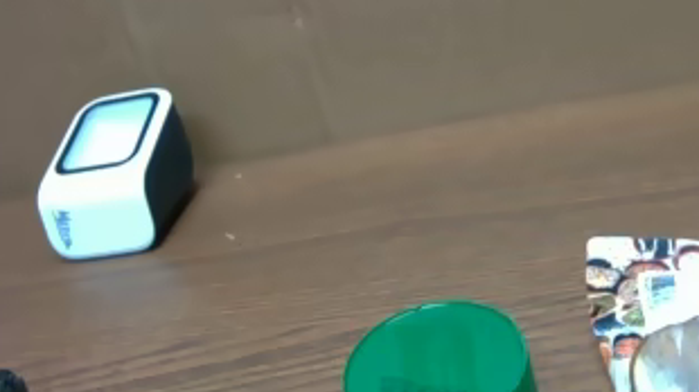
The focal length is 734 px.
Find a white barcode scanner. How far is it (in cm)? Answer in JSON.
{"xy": [115, 174], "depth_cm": 53.5}
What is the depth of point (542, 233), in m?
0.452
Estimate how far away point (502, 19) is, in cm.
59.0
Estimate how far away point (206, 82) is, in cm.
64.1
